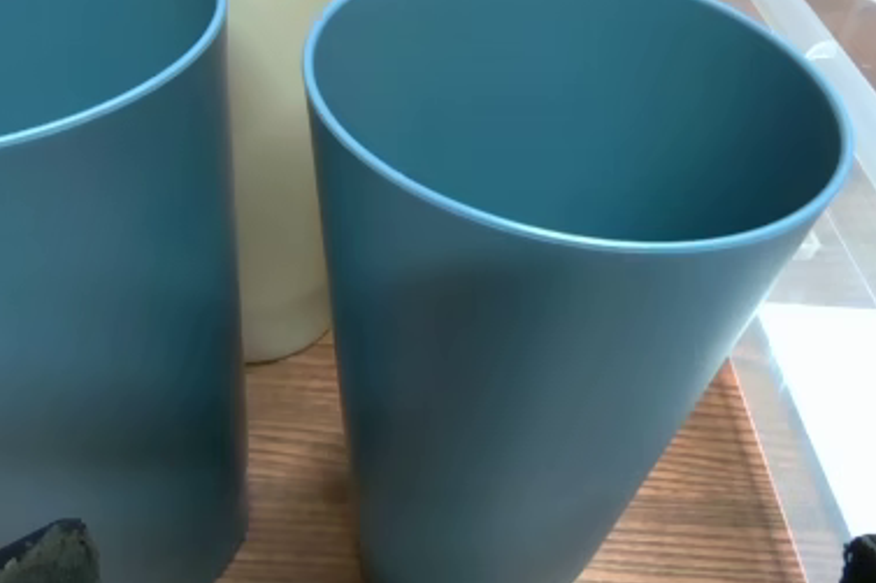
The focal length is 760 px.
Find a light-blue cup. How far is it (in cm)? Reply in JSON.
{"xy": [589, 154], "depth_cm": 17.9}
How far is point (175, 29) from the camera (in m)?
0.15
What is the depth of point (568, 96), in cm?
17.2
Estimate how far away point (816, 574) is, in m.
0.24
